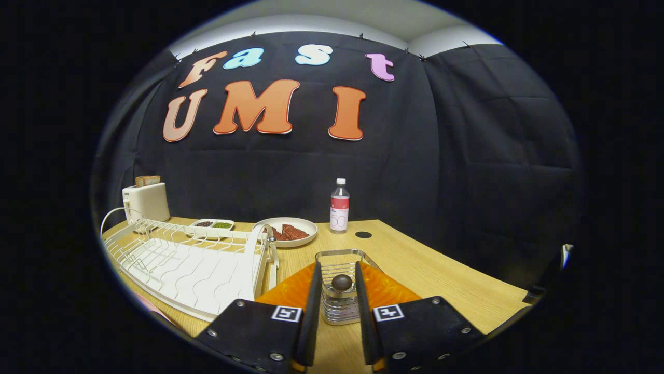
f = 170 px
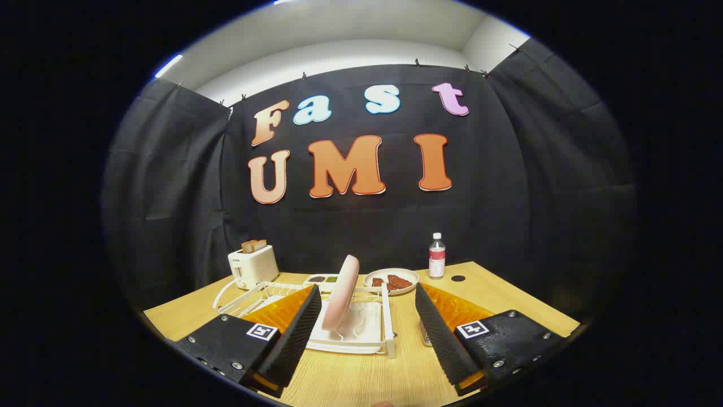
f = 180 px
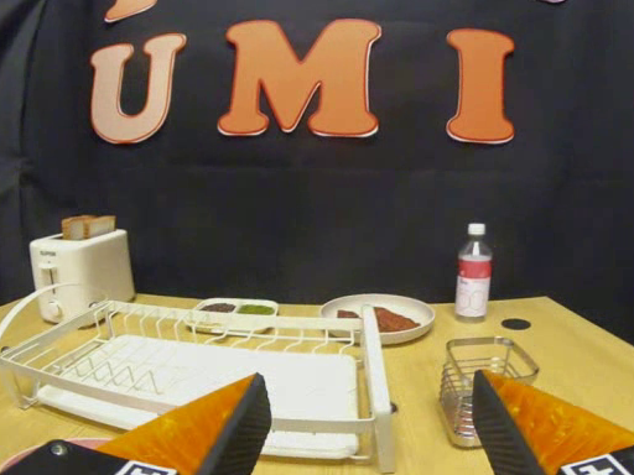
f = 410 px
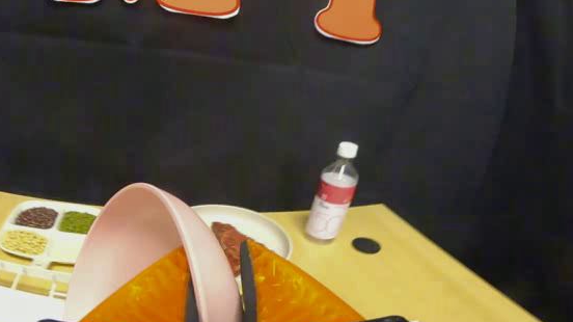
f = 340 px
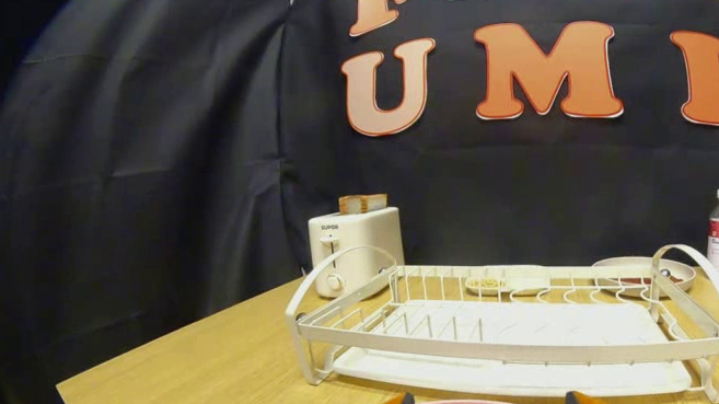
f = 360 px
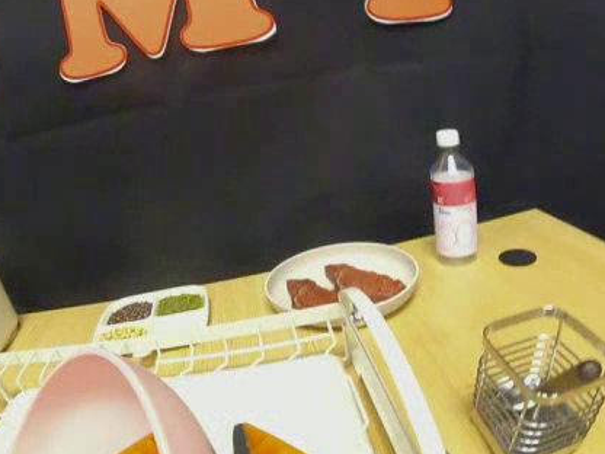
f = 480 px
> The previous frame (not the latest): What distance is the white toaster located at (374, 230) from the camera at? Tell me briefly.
60.8 centimeters or so.
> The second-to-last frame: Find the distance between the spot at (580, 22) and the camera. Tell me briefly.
65.1 centimeters from the camera.
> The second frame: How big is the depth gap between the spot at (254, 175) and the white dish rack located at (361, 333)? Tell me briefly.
Depth difference is 53.4 centimeters.
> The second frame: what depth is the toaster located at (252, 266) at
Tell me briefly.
The camera is 52.0 centimeters from the toaster located at (252, 266).
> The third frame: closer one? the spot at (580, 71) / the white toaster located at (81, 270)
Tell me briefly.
That would be the white toaster located at (81, 270).
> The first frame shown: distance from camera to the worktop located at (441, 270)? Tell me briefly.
It's 27.7 centimeters away.
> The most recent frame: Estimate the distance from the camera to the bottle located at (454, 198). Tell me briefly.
About 57.9 centimeters from the camera.
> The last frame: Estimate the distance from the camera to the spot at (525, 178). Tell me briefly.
Around 75.8 centimeters.
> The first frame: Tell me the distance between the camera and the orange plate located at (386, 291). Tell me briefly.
9.1 centimeters from the camera.
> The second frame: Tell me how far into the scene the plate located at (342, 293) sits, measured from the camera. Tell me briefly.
About 27.2 centimeters from the camera.
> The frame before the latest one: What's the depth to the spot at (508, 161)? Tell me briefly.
I'd estimate 74.8 centimeters.
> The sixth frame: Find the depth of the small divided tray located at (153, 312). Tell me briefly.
Approximately 60.9 centimeters.
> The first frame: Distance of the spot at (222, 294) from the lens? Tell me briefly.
The depth is 17.2 centimeters.
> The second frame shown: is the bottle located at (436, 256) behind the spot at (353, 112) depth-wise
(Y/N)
N
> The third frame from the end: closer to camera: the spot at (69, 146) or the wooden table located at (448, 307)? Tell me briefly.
The wooden table located at (448, 307), I think.
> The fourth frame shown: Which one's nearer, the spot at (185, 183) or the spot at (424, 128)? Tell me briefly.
The spot at (185, 183) is nearer the lens.
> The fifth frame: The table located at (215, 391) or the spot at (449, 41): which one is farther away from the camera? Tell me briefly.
The spot at (449, 41) is more distant.
